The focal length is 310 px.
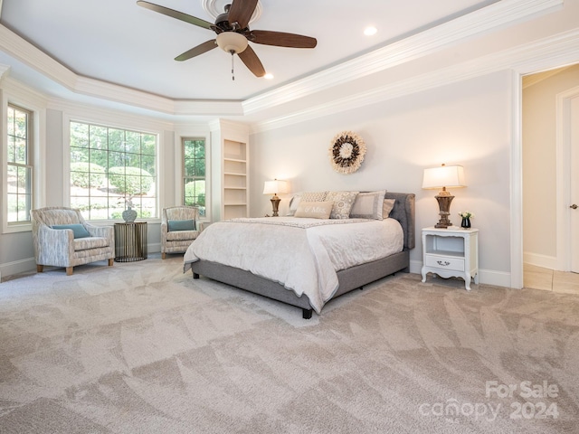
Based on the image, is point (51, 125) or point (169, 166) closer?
point (51, 125)

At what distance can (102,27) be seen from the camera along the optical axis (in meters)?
3.22

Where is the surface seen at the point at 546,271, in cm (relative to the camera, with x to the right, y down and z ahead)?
(340, 72, 410)

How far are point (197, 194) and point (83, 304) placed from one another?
3.76 metres

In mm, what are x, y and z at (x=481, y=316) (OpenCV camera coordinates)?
(1531, 796, 2471)

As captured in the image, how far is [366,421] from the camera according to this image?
1292mm

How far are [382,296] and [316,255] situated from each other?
100 cm

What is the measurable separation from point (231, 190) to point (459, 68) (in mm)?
4440

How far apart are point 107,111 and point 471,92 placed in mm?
5572

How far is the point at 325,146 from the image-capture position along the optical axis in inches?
203

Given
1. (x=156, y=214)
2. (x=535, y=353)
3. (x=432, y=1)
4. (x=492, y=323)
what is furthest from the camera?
(x=156, y=214)

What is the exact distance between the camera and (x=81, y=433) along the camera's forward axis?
1228 millimetres

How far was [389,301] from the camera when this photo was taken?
288 centimetres

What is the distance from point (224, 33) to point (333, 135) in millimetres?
2736

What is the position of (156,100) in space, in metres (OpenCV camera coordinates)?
(-2.29, -2.00, 5.34)

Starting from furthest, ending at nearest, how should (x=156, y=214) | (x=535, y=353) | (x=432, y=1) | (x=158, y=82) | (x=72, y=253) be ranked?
(x=156, y=214), (x=158, y=82), (x=72, y=253), (x=432, y=1), (x=535, y=353)

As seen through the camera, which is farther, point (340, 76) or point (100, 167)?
point (100, 167)

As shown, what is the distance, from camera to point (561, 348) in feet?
6.28

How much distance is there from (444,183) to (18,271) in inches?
220

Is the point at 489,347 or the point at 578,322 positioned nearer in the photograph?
the point at 489,347

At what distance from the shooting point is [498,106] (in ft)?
11.2

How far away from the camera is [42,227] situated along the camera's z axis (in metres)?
4.11

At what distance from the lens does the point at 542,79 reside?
4328mm
